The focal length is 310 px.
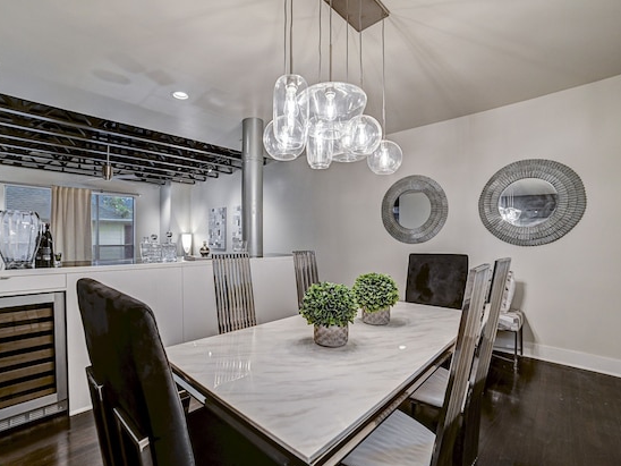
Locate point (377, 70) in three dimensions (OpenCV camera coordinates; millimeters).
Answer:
(580, -1411, 2721)

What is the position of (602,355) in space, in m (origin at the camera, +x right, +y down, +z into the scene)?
(2.64, 1.11, 2.95)

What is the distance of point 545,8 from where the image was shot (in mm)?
2011

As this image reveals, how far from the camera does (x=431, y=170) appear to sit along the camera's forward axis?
3.96m

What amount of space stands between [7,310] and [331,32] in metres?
2.80

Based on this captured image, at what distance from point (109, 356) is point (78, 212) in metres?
7.35

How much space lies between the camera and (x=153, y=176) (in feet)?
22.6

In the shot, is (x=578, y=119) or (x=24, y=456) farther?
(x=578, y=119)

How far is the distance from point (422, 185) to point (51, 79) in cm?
407

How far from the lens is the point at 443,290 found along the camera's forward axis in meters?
3.12

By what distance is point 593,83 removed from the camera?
9.78 ft

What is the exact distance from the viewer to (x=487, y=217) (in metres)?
3.53

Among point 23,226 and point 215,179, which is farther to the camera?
point 215,179

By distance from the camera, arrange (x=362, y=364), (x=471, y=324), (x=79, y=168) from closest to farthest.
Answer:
(x=471, y=324) → (x=362, y=364) → (x=79, y=168)

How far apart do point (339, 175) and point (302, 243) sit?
1341mm

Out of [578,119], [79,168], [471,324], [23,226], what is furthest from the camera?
[79,168]

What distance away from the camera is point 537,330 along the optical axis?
327 centimetres

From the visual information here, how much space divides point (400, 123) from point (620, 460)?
347 cm

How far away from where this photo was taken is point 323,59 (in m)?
2.51

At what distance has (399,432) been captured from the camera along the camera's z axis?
1230 millimetres

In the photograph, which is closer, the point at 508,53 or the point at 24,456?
the point at 24,456

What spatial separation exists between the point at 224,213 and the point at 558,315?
5824mm

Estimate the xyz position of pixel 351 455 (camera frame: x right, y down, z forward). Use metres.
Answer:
(0.14, 0.79, 1.10)
